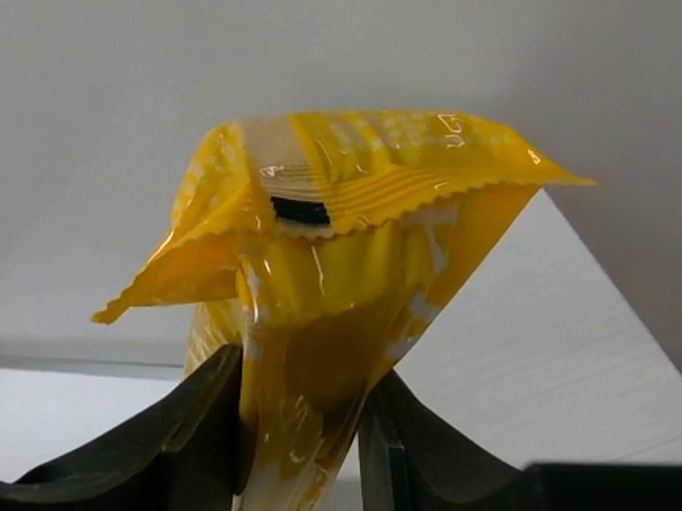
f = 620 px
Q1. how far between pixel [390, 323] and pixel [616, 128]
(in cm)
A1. Approximately 37.4 cm.

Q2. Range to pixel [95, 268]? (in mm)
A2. That's 698 mm.

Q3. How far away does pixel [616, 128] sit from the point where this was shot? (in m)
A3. Its depth is about 0.421 m.

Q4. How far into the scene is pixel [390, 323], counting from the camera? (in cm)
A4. Estimated at 10.5 cm.

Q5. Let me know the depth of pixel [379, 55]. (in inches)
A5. Maybe 16.4 in.

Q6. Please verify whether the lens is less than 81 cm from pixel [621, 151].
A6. Yes

